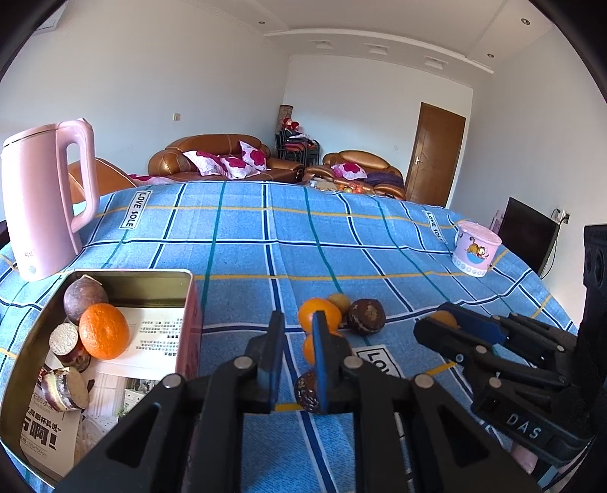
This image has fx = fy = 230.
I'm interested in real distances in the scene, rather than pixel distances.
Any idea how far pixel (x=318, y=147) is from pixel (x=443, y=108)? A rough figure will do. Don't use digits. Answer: two hundred fifty-one centimetres
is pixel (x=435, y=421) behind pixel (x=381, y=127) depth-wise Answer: no
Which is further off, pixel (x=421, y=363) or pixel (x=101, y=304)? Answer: pixel (x=421, y=363)
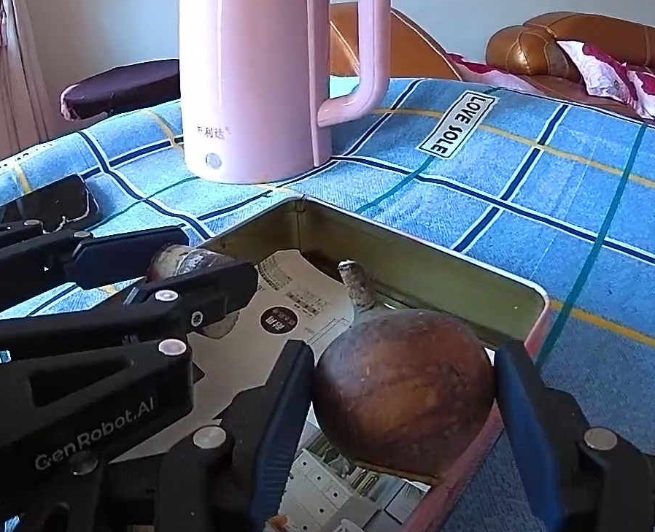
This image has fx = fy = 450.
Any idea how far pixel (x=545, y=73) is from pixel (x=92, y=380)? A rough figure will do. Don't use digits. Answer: two hundred thirty-six centimetres
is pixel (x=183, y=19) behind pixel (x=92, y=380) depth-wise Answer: yes
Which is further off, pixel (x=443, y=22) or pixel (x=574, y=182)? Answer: pixel (x=443, y=22)
